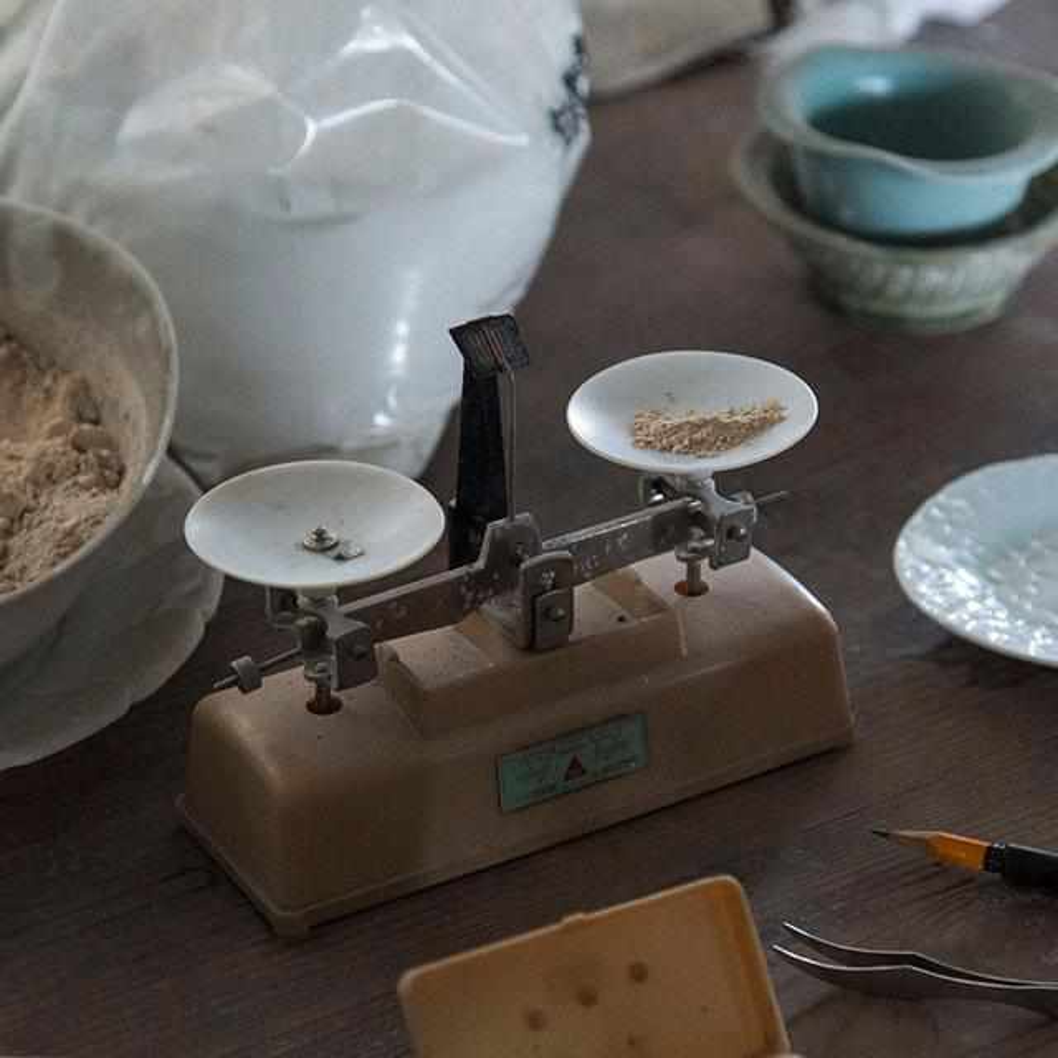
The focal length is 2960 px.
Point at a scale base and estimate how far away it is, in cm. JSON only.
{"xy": [511, 736], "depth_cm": 84.8}
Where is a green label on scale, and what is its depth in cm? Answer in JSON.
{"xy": [572, 762], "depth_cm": 85.9}
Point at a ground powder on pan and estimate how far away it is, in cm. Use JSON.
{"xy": [703, 428], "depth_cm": 85.0}
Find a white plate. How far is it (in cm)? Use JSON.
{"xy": [306, 503], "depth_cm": 82.5}
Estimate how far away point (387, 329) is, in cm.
99.1
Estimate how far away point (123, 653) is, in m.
0.94
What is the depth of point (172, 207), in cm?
95.0
